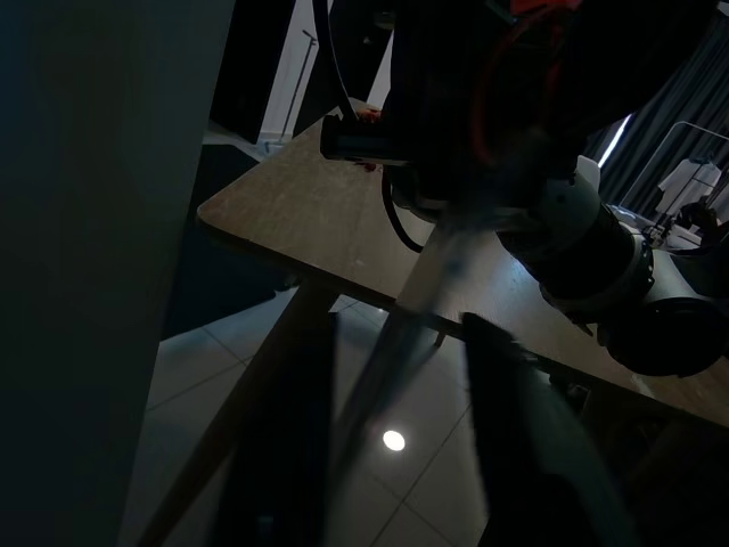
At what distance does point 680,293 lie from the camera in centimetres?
26.6

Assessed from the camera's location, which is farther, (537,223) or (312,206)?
(312,206)

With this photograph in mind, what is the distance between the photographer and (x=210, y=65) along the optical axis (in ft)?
1.110

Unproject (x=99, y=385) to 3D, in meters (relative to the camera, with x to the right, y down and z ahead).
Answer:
(-0.241, 0.101, 0.410)

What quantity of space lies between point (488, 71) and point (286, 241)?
0.304m

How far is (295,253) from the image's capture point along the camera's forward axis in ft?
1.376

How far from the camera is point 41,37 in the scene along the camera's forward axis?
248mm

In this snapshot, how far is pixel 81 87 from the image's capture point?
0.276 meters

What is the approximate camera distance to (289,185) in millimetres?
533

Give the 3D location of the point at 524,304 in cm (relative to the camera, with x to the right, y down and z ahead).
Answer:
(17.3, 3.3, 49.4)

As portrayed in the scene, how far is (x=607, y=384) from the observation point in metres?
0.432

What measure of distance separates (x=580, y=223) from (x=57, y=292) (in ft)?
1.178

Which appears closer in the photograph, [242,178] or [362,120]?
[362,120]

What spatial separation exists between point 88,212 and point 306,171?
311 millimetres

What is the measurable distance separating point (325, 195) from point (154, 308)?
23.6 centimetres

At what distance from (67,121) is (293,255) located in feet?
0.645

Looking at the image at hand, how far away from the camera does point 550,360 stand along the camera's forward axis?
42.4 cm

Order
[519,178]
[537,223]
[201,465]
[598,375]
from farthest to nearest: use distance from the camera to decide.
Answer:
[201,465]
[598,375]
[537,223]
[519,178]

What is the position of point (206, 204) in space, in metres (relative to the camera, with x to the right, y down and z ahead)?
(-0.146, -0.065, 0.419)

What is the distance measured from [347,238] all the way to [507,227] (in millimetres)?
242

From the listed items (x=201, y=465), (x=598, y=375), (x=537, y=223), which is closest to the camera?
(x=537, y=223)

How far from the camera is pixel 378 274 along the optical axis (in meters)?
0.446

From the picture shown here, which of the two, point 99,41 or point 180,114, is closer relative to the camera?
point 99,41
